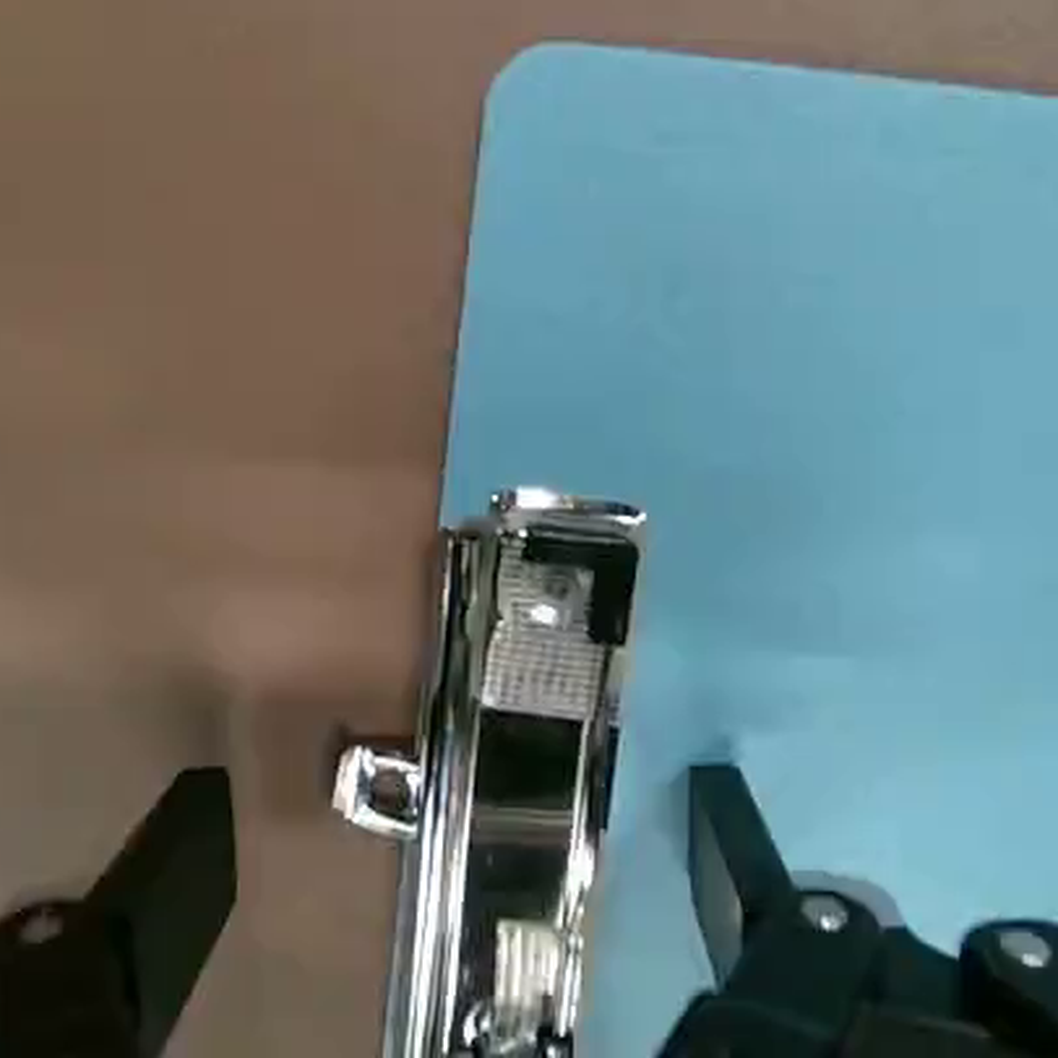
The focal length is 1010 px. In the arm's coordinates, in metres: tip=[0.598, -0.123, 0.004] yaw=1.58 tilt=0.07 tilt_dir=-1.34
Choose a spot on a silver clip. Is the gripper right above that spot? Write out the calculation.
Silver clip: at (527, 730)
Where the gripper would land: (469, 790)
Error right in the image: about 0.010 m
Error up in the image: about 0.015 m
Image right, in the arm's axes = (cos(yaw), sin(yaw)) = (cos(1.58), sin(1.58)) = (-0.009, 1.000)
Image up, in the arm's axes = (-sin(yaw), cos(yaw)) = (-1.000, -0.009)
Move = error right * image right + error up * image up = 0.010 * (-0.009, 1.000) + 0.015 * (-1.000, -0.009) = (-0.015, 0.010) m
Goal = tip + move = (0.598, -0.123) + (-0.015, 0.010) = (0.583, -0.113) m
Length of the move = sqrt((-0.015)^2 + 0.010^2) = 0.018 m
Lined up (within 0.02 m)? 0.018 < 0.02, so yes
